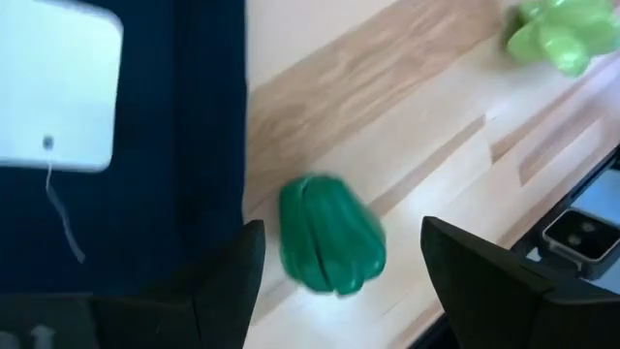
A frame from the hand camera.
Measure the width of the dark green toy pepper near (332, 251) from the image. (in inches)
roughly 1.8 inches
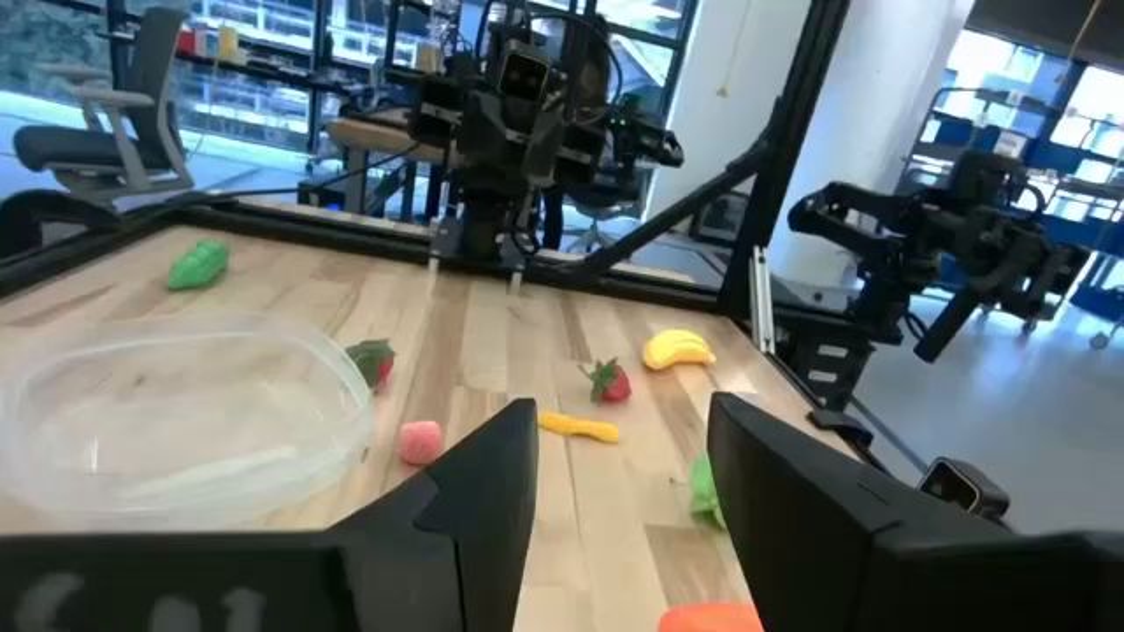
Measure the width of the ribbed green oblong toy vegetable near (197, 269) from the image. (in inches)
roughly 1.9 inches
